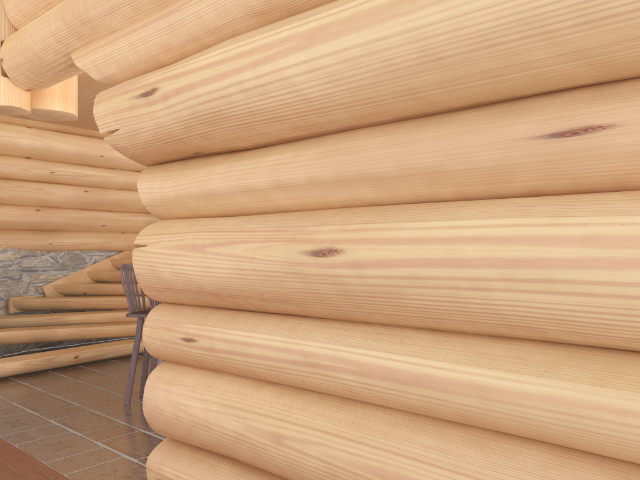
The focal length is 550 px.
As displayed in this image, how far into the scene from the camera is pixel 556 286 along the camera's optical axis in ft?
4.96

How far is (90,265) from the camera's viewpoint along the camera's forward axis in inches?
339

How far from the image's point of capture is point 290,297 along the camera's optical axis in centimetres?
223

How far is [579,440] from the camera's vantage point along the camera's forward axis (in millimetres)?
1522

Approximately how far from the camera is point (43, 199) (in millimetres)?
7973

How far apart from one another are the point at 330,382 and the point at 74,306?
6.78 m

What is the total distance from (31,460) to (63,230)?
512cm

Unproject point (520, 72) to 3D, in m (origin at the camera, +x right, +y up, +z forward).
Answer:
(0.60, 0.50, 1.67)

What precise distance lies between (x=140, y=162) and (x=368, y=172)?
1.68 m

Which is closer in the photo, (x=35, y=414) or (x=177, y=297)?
(x=177, y=297)

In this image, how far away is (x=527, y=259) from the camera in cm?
156

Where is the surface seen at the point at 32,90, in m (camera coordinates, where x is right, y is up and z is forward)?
(-2.33, 1.21, 4.49)

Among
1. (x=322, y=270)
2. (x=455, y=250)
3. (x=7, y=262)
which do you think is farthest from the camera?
(x=7, y=262)

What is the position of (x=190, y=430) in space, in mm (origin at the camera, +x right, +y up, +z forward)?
(-612, -901, 2614)

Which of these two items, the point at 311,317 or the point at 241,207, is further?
the point at 241,207

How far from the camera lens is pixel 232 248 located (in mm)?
2427

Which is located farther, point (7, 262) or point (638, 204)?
point (7, 262)

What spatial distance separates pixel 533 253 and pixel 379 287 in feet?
1.79

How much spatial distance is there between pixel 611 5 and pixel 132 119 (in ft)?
7.56

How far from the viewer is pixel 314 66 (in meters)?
2.07

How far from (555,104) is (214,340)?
1.70 meters

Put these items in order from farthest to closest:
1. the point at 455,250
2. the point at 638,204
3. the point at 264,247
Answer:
the point at 264,247, the point at 455,250, the point at 638,204

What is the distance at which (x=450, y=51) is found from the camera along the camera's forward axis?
5.69 ft
